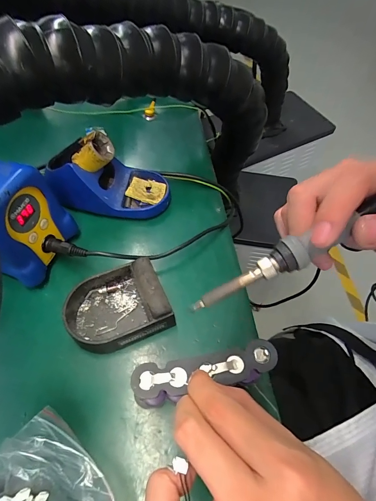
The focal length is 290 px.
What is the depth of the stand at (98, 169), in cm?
37.3
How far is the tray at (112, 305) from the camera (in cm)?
30.1
